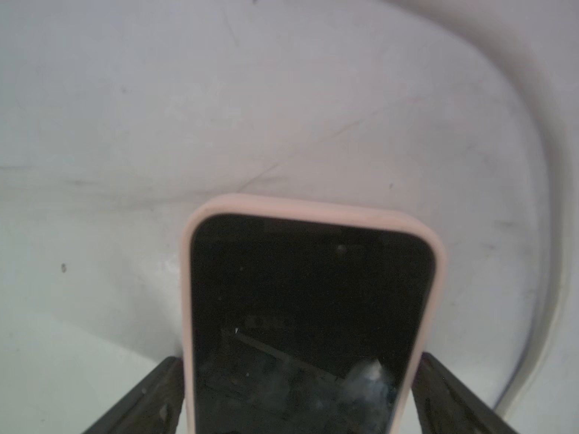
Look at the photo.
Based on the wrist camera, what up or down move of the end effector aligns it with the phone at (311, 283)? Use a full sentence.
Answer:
To bring the jaws onto the phone vertically in the wrist view, the gripper should travel 3.9 cm up.
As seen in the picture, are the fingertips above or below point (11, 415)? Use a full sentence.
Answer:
In the picture, the fingertips are above point (11, 415).
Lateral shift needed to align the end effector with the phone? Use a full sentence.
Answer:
The off-center distance of the phone from the gripper centerline is 0.8 cm right.
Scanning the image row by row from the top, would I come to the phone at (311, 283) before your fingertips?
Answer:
Yes.
